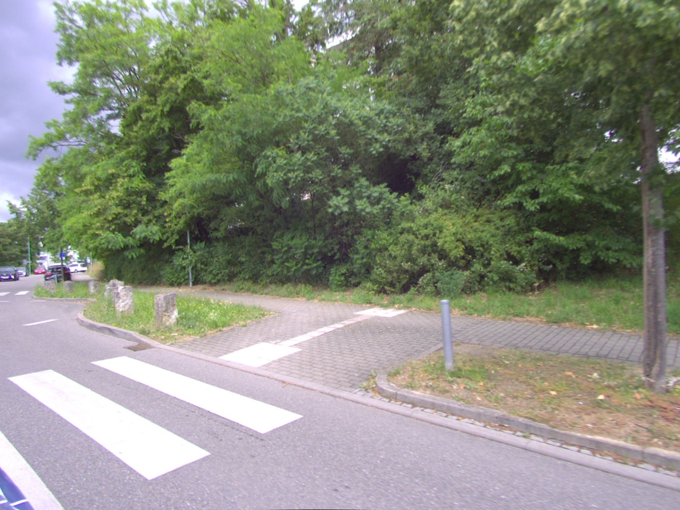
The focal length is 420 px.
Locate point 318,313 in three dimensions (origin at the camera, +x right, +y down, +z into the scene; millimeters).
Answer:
(-434, 1146, 8543)

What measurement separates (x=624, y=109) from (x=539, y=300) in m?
5.02

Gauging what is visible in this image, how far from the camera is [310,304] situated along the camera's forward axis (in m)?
9.97

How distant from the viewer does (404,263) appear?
10.4 meters

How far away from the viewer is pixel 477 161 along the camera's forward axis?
10549 mm

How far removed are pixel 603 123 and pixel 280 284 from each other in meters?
11.7

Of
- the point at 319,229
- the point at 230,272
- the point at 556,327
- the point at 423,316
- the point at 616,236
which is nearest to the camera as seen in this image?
the point at 556,327

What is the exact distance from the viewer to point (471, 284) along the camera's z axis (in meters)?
9.48

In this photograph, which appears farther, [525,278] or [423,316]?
[525,278]

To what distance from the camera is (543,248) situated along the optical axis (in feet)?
31.0

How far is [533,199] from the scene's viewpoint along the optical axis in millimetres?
8647

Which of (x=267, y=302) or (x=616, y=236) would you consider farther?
(x=267, y=302)

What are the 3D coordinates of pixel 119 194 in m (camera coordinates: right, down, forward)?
(-9.85, -2.62, 18.50)

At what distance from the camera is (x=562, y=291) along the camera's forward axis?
8.59m

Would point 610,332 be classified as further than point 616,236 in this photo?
No

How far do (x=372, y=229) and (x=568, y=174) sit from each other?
4.62 meters

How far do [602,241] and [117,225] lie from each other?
18.9 metres

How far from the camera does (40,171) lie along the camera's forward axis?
2923 cm

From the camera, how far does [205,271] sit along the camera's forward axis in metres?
17.8

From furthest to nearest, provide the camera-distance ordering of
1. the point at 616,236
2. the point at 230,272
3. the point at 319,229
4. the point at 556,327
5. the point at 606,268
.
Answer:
the point at 230,272 > the point at 319,229 > the point at 606,268 > the point at 616,236 > the point at 556,327

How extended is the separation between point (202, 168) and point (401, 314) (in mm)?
10127

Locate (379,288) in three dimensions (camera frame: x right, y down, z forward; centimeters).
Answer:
(100, 83, 1100)

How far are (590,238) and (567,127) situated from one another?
5322 mm
